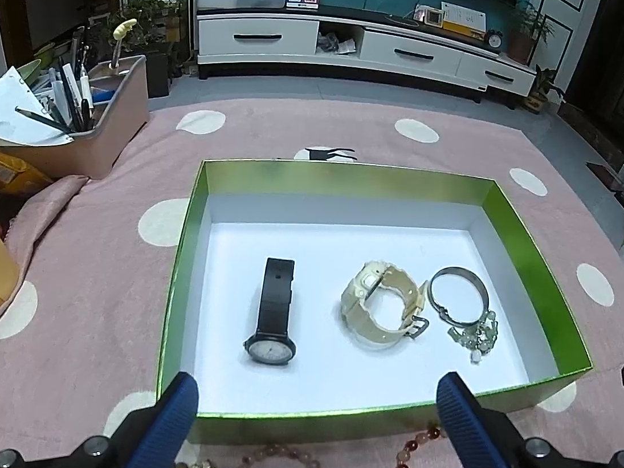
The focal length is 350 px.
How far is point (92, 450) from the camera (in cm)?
6.5
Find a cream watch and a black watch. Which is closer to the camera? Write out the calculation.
Cream watch: pixel (382, 308), depth ≈ 28.3 cm
Black watch: pixel (272, 314), depth ≈ 21.6 cm
Depths: 21.6 < 28.3
Answer: black watch
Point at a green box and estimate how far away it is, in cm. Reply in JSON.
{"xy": [179, 284], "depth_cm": 20.0}
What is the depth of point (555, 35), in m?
1.591
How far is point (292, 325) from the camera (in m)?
0.263
